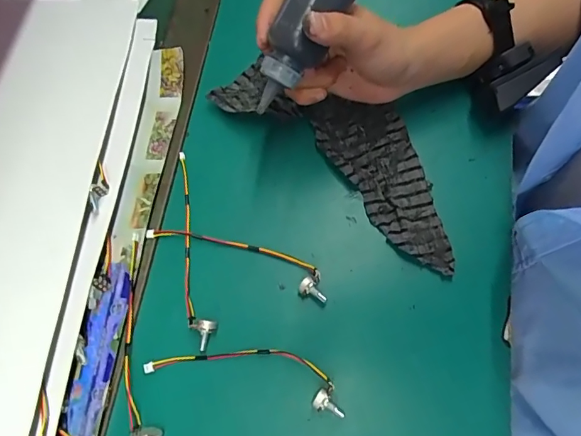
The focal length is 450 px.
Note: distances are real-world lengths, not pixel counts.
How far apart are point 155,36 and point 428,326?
38.0cm

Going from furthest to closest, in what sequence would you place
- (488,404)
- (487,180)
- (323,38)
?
(487,180) > (488,404) > (323,38)

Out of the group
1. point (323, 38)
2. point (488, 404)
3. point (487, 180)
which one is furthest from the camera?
point (487, 180)

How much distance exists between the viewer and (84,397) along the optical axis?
1.150ft

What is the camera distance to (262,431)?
1.133 feet

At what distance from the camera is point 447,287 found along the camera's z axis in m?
0.369

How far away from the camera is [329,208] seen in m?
0.402

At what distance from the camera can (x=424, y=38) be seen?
0.356 metres

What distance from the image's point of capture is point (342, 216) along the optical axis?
39.9 cm

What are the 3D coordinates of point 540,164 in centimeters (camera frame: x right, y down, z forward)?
(17.3, -3.7, 31.0)

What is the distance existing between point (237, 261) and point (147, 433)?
0.483ft

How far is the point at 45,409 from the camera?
13.15 inches

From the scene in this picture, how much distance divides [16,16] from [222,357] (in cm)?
44.1

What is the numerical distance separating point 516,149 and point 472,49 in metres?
0.106

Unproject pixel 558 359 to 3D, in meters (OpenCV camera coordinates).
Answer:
(0.183, 0.096, 0.306)

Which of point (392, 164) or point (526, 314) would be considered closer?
point (526, 314)

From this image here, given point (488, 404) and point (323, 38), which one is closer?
point (323, 38)

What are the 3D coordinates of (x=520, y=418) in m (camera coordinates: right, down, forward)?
(0.190, 0.166, 0.370)

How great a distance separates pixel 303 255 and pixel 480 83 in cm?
21.7

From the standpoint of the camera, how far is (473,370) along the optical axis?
0.352 m

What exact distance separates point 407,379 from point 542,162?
0.192 meters

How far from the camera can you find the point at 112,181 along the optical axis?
0.402m

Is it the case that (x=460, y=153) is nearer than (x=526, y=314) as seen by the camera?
No
